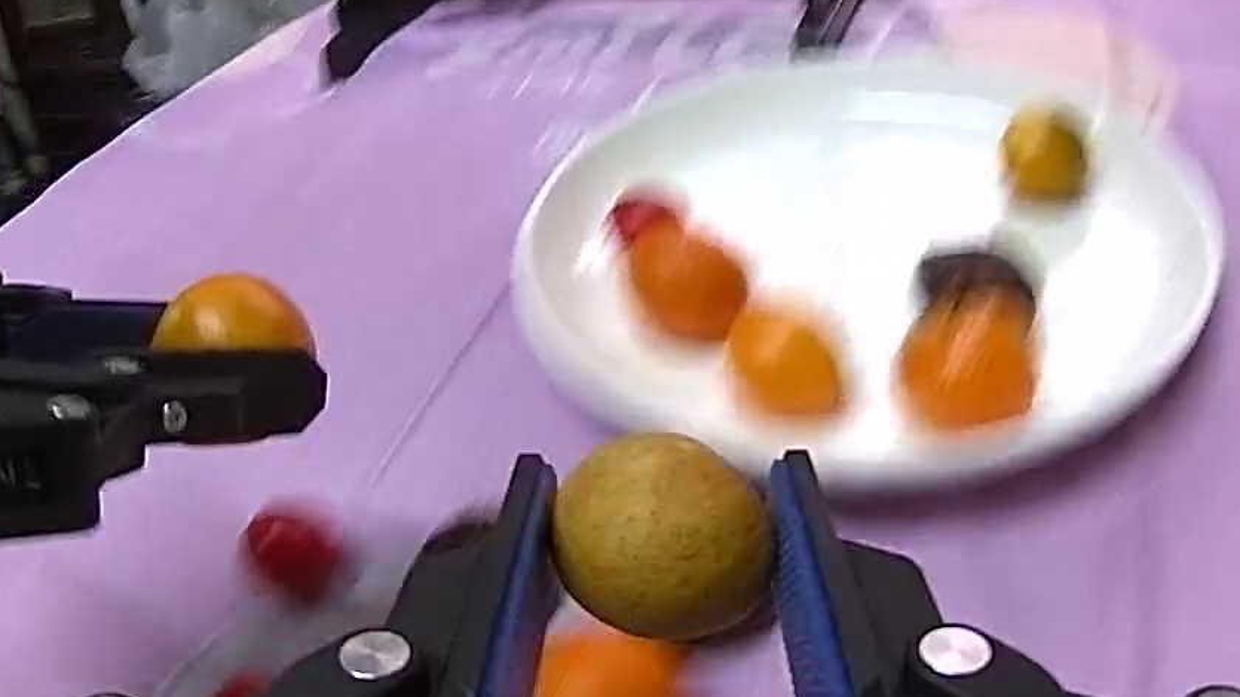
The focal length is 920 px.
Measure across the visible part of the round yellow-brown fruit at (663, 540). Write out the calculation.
True span ≈ 2.6 cm
Edge pixels: (663, 434), (663, 641)
Apparent span = 641 − 434 = 207 px
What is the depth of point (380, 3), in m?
0.64
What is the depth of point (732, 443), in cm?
23.7
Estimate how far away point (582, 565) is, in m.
0.10
